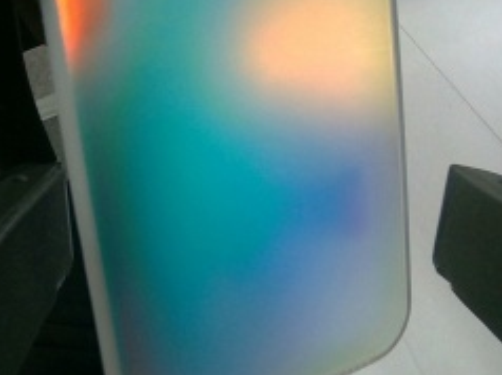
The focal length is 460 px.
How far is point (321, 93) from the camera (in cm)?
7.9
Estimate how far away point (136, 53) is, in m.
0.07
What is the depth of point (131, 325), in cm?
7.3
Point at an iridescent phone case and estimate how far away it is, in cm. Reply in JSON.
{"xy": [218, 13], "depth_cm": 7.2}
